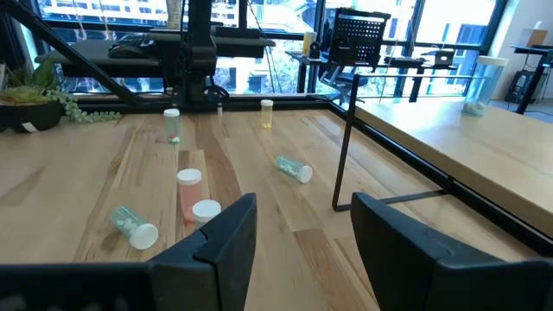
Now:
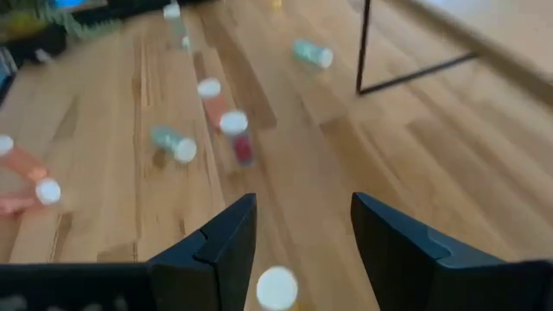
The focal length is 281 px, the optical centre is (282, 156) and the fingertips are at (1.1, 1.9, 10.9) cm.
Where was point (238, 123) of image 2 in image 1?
[210, 211]
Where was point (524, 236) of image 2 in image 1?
out of view
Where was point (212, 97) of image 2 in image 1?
[189, 184]
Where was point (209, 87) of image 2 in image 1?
[189, 174]
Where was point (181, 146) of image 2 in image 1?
[140, 232]
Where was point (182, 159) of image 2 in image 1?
[138, 245]
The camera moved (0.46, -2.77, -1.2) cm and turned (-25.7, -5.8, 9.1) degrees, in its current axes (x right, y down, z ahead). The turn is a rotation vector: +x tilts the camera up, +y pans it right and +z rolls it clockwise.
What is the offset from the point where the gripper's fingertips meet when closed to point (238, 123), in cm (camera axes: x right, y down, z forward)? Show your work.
In image 1: (210, 211)
Lens distortion: small
Corrected for the turn = (210, 211) rotated by (25.7, 5.8, -9.1) degrees = (239, 92)
Shift in y = 92 - 123 = -31 px
Pixels from centre = 92 - 156 = -64 px
Depth = (focal length * move down - pixels from centre * move ahead) / shift = (281 * (-2.77) - (-64) * (-1.2)) / (-31) = (-778.37 - 76.8) / (-31) = -855.17 / (-31) = 27.6 cm
Right of the camera = (x - centre x) * depth / focal length = (238 - 282) * 27.6 / 281 = -4.3 cm
Down from the camera = (y - centre y) * depth / focal length = (123 - 156) * 27.6 / 281 = -3.2 cm
From the fingertips = (right, down, depth) - fingertips = (-4.3, -3.2, 27.6) - (1.1, 1.9, 10.9) = (-5.4, -5.1, 16.7) cm
If I closed now, would that point be between the fingertips? no
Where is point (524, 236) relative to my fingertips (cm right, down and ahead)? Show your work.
In image 1: out of view, so can't triangulate
Estimated depth: about 23.8 cm
Right of the camera: about 20.9 cm
Down from the camera: about 6.9 cm
From the fingertips = (right, down, depth) - fingertips = (20.9, 6.9, 23.8) - (1.1, 1.9, 10.9) = (19.8, 5.0, 12.9) cm
If I closed now, would that point be between the fingertips? no
